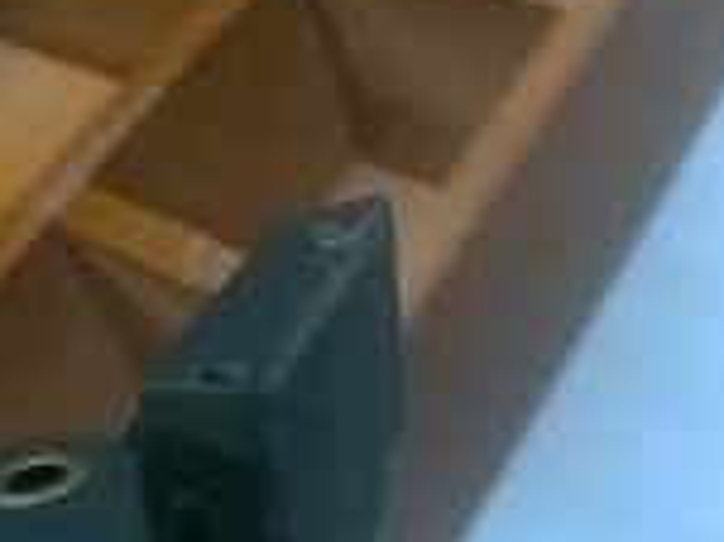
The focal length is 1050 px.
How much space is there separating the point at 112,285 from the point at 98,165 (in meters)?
0.02

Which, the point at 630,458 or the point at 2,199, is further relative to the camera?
the point at 2,199

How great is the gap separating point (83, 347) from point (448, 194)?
0.07 metres

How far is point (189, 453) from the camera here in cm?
7.6

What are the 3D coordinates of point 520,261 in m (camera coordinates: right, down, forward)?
(0.024, -0.001, 0.157)

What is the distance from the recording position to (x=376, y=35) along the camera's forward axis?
0.20 metres

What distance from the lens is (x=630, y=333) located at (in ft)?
0.59

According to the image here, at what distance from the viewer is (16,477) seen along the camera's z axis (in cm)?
7.7

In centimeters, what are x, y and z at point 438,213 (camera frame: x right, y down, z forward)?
(1.1, -0.8, 14.4)

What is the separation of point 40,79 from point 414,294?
0.539 ft

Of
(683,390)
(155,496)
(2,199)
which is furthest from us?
(2,199)

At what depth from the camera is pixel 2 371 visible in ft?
0.57

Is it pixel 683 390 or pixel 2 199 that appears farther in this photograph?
pixel 2 199

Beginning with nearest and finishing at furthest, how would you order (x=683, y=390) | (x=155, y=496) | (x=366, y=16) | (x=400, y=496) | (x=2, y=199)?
1. (x=155, y=496)
2. (x=400, y=496)
3. (x=683, y=390)
4. (x=366, y=16)
5. (x=2, y=199)

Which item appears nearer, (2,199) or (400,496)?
(400,496)

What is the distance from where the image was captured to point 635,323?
7.17 inches

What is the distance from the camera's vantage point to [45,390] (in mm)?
180

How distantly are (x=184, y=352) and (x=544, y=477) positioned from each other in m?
0.11

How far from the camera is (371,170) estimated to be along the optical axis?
0.725 ft

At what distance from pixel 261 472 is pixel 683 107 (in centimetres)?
14.0

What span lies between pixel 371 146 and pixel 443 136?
0.056 feet

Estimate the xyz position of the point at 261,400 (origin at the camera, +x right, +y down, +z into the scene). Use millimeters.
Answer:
(-6, 9, 73)

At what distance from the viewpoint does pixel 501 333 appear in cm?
16.0
